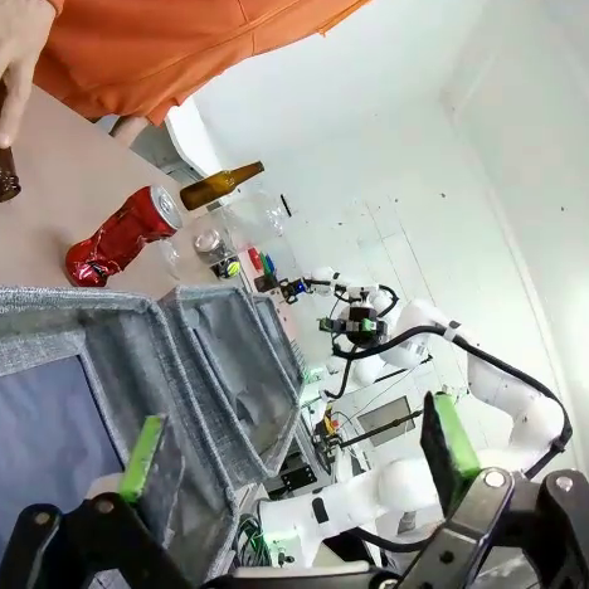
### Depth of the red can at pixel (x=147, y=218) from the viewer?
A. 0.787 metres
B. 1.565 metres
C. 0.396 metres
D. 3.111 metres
C

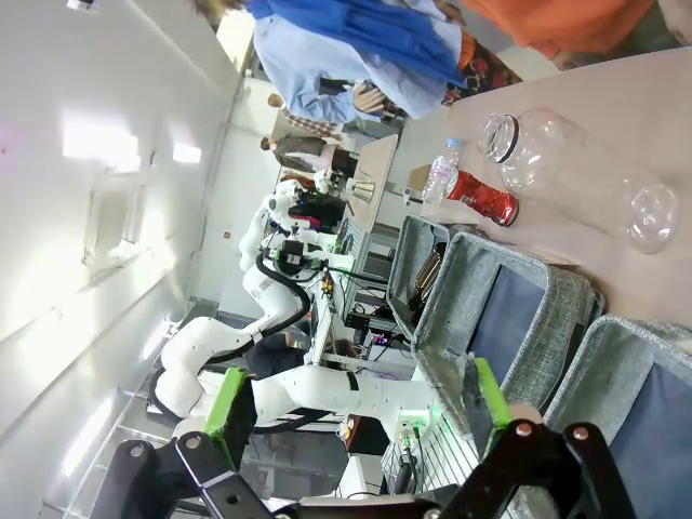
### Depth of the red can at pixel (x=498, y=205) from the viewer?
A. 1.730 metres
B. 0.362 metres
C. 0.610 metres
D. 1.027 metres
C

